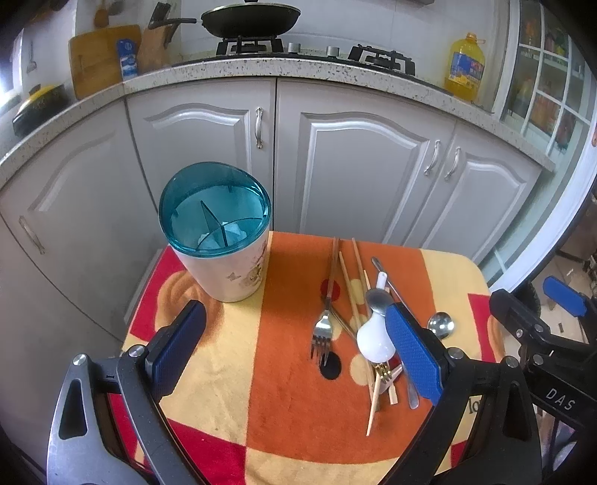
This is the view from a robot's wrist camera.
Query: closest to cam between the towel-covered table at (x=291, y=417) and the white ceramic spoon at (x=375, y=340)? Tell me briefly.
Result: the towel-covered table
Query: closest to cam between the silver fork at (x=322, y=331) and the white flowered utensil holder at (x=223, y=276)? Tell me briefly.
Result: the white flowered utensil holder
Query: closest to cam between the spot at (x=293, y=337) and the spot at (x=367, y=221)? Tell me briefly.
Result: the spot at (x=293, y=337)
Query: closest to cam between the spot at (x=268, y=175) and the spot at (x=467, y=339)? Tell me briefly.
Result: the spot at (x=467, y=339)
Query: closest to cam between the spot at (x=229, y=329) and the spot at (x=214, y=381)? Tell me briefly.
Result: the spot at (x=214, y=381)
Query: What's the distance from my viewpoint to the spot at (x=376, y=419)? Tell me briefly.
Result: It's roughly 19.5 cm from the lens.
